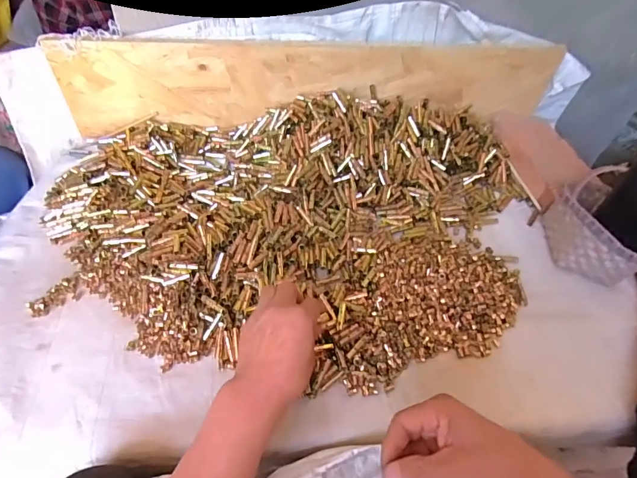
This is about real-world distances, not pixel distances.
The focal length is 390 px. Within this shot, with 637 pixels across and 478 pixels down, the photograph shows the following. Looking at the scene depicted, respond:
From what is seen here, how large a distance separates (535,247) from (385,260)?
247 millimetres

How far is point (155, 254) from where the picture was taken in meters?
0.558

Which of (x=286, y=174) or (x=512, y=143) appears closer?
(x=286, y=174)

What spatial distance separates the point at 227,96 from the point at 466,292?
534 millimetres

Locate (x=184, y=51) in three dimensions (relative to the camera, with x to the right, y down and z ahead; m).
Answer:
(-0.228, -0.318, 0.656)

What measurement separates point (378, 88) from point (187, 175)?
0.390 metres

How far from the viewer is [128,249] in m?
0.585

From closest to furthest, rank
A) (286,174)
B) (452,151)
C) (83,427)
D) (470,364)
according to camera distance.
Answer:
(83,427) → (470,364) → (286,174) → (452,151)

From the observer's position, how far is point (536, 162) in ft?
2.360

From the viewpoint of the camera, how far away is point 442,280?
57.9cm

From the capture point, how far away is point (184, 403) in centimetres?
45.9

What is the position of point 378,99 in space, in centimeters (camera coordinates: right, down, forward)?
(11.1, -26.4, 74.9)

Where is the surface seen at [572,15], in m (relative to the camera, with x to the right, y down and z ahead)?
(0.467, -0.412, 0.752)

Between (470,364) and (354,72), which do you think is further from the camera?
(354,72)

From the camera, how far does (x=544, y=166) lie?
2.318 ft

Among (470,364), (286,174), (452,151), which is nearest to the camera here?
(470,364)

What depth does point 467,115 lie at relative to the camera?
0.776 m

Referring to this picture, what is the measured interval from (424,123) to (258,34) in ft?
1.121

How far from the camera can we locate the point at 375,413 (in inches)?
18.84

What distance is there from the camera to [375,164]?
706 millimetres

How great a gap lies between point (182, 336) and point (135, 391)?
0.268 feet

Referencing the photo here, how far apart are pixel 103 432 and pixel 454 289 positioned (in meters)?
0.477

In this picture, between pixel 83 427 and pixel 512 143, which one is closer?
pixel 83 427
